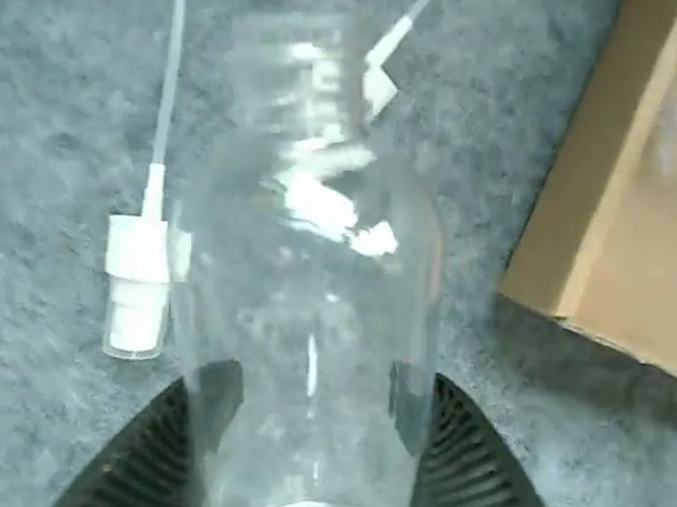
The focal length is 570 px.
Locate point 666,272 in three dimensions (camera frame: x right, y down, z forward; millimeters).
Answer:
(110, 6, 194)

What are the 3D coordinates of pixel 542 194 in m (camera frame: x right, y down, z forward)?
(0.065, -0.019, 0.186)

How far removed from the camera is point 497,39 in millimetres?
185

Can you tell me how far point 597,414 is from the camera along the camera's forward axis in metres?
0.197

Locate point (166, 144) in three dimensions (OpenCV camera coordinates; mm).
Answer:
(-54, -34, 180)

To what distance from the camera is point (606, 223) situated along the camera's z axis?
148 mm

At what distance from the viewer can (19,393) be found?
183 millimetres

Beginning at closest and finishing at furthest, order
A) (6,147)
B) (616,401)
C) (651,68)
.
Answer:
1. (651,68)
2. (6,147)
3. (616,401)

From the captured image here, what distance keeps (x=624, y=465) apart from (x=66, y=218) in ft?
0.673

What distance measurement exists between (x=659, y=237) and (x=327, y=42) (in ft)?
0.414

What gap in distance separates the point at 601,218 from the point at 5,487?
0.201m

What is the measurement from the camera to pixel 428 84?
0.184 meters

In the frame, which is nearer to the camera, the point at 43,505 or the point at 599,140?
the point at 599,140

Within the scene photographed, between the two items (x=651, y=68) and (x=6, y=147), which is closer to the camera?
(x=651, y=68)

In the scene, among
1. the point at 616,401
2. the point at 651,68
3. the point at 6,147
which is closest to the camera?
the point at 651,68

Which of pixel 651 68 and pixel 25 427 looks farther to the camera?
pixel 25 427

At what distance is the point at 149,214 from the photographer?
0.180m

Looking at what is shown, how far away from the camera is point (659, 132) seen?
0.189 metres

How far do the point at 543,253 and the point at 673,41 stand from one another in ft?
0.204

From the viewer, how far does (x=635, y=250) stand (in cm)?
19.2

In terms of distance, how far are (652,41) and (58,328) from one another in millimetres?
192

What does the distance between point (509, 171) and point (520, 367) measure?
0.216 feet

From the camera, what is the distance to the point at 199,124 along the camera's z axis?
180mm
